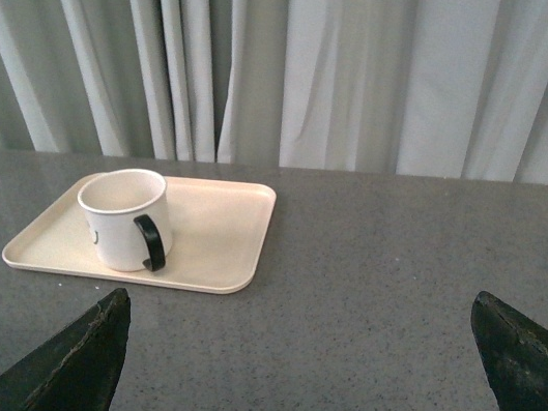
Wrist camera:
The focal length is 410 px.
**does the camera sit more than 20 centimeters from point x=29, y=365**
nope

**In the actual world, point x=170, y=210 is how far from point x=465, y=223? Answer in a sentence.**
They're about 40.4 centimeters apart.

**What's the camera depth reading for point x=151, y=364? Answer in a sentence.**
I'd estimate 36.3 centimeters.

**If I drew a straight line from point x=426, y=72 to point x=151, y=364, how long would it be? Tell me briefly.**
Around 49.6 centimeters.

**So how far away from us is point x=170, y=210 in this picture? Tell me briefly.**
About 57.7 centimeters.

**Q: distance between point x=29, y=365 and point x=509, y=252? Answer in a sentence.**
I get 54.6 centimeters.

